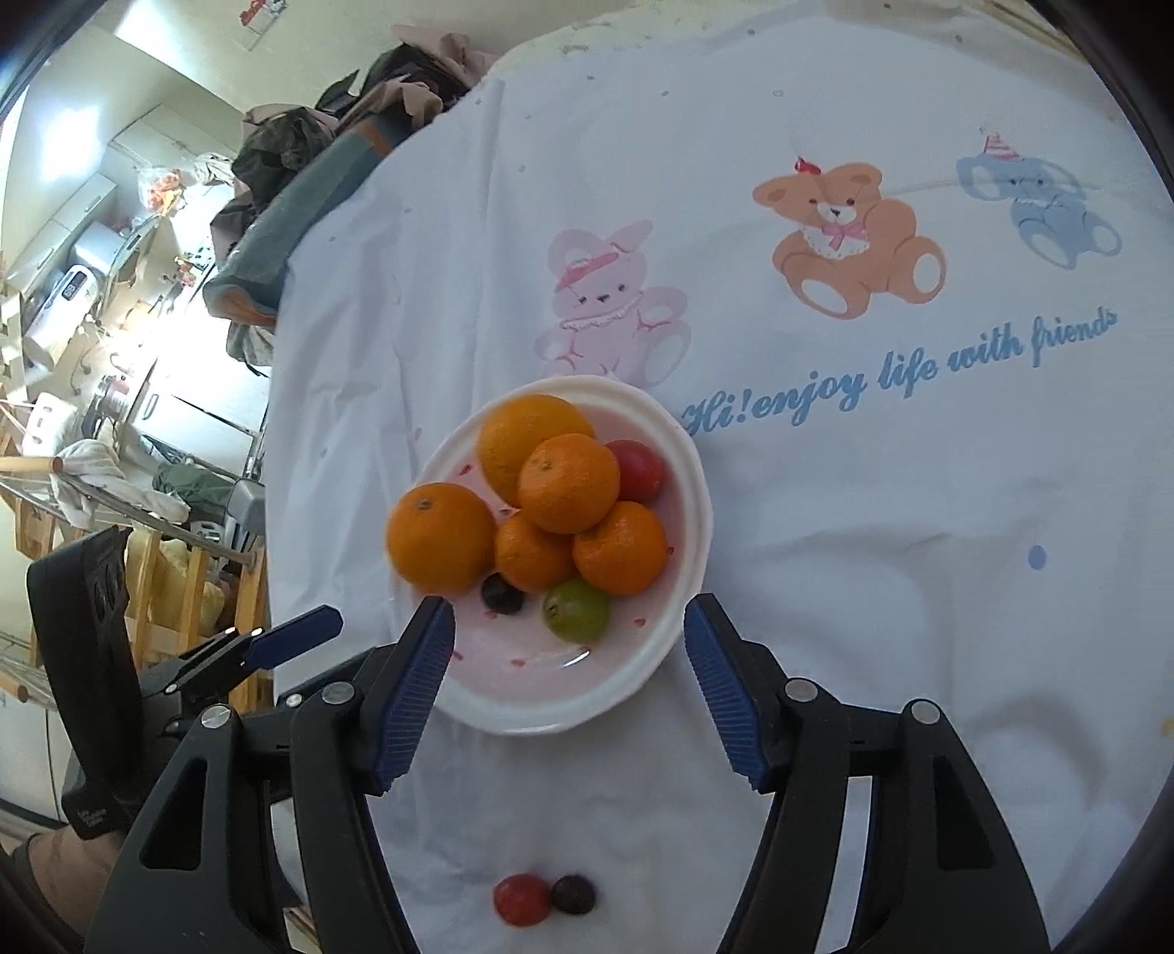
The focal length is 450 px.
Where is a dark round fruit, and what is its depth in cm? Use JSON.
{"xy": [507, 601], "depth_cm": 23.7}
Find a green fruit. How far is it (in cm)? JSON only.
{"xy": [577, 610], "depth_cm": 19.9}
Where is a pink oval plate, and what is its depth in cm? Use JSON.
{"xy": [515, 680], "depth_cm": 21.8}
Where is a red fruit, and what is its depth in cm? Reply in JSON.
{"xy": [642, 472], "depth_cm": 20.7}
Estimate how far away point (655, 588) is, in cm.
20.0
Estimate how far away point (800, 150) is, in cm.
22.4
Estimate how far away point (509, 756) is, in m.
0.207
